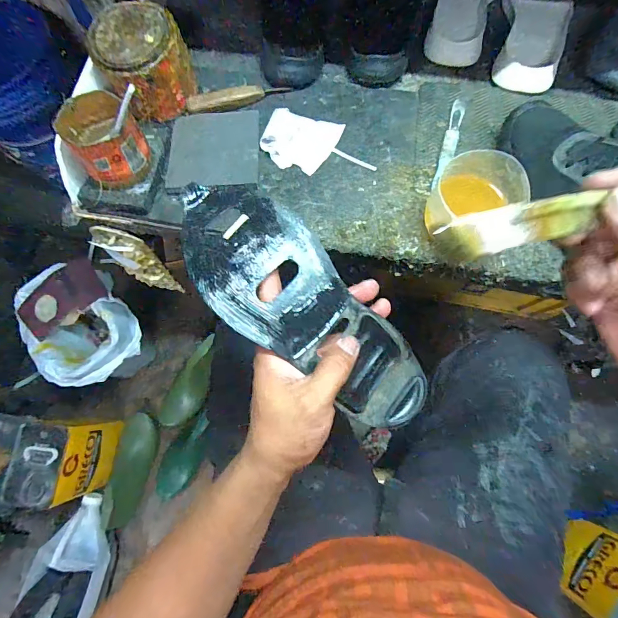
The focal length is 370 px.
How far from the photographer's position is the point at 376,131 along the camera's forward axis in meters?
0.492

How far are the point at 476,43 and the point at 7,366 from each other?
1.150 metres

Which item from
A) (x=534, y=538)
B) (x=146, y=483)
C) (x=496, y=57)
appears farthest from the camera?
(x=146, y=483)

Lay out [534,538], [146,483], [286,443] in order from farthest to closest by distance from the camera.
[146,483] > [534,538] > [286,443]

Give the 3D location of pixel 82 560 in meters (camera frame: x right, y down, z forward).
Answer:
(-0.510, 0.567, 0.848)

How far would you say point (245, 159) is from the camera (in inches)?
18.86

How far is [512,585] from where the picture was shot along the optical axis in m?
0.396

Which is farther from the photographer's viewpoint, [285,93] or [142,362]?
[142,362]

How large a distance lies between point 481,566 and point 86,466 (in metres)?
0.805

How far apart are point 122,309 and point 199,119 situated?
0.514 metres

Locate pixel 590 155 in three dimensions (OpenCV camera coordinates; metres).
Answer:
(0.295, -0.161, 0.382)

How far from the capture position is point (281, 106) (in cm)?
49.9

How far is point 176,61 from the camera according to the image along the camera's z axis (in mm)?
454

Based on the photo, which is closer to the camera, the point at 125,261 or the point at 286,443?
the point at 286,443

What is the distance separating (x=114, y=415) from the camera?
929 millimetres

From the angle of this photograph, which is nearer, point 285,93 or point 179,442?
point 285,93

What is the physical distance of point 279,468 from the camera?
27.0 cm

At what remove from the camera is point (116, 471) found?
36.19 inches

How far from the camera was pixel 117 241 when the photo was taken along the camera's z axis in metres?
0.522

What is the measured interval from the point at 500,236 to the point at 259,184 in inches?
13.61

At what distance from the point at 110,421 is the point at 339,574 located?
0.770m

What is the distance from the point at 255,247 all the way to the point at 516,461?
41.1 centimetres

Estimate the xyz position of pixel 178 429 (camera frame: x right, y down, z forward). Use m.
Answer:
(-0.356, 0.328, 1.019)
